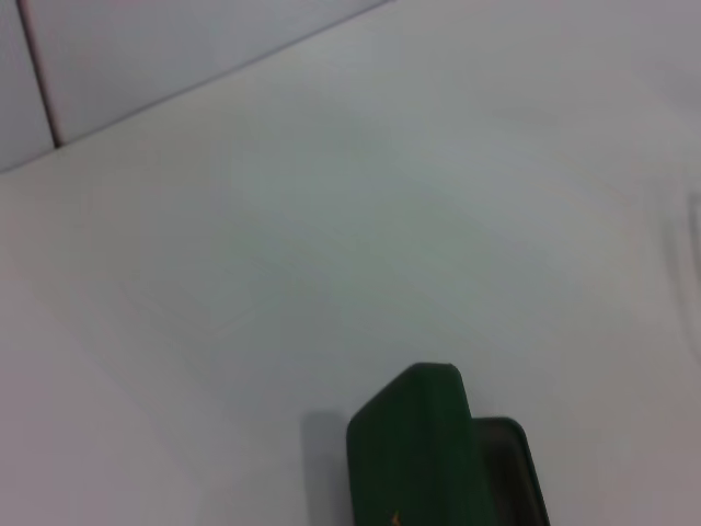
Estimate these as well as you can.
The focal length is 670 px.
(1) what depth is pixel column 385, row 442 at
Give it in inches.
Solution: Maybe 9.3 in.
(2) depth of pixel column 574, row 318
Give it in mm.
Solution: Its depth is about 347 mm.
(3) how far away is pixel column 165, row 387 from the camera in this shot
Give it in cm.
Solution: The depth is 29.2 cm.
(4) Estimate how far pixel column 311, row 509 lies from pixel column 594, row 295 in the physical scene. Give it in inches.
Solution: Roughly 7.5 in in a straight line.
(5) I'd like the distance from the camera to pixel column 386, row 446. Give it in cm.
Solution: 23.6 cm from the camera.
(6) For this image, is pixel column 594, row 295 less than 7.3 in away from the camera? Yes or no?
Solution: no
